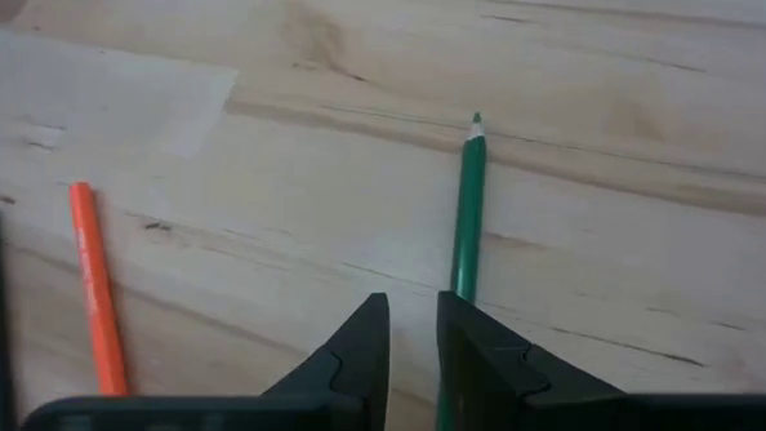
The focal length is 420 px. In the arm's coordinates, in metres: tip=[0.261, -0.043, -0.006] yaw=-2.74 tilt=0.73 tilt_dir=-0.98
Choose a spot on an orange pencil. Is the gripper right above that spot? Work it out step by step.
Orange pencil: at (83, 210)
Spot straight below the gripper: (417, 314)
Error right in the image ≈ -0.124 m
Error up in the image ≈ 0.042 m
Image right, in the arm's axes = (cos(yaw), sin(yaw)) = (cos(-2.74), sin(-2.74)) = (-0.920, -0.391)
Image up, in the arm's axes = (-sin(yaw), cos(yaw)) = (0.391, -0.920)
Move = error right × image right + error up × image up = -0.124 × (-0.920, -0.391) + 0.042 × (0.391, -0.920) = (0.131, 0.010) m
Target = tip + move = (0.261, -0.043) + (0.131, 0.010) = (0.392, -0.033) m
Length of the move = √(0.131² + 0.010²) = 0.131 m
Lined up (within 0.02 m)? 0.131 ≥ 0.02, so no
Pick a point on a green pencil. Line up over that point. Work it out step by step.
Green pencil: at (472, 163)
Spot straight below the gripper: (417, 314)
Error right in the image ≈ 0.020 m
Error up in the image ≈ 0.047 m
Image right, in the arm's axes = (cos(yaw), sin(yaw)) = (cos(-2.74), sin(-2.74)) = (-0.920, -0.391)
Image up, in the arm's axes = (-sin(yaw), cos(yaw)) = (0.391, -0.920)
Move = error right × image right + error up × image up = 0.020 × (-0.920, -0.391) + 0.047 × (0.391, -0.920) = (0.000, -0.051) m
Target = tip + move = (0.261, -0.043) + (0.000, -0.051) = (0.261, -0.094) m
Length of the move = √(0.000² + (-0.051)²) = 0.051 m
Lined up before moving (within 0.02 m)? 0.051 ≥ 0.02, so no
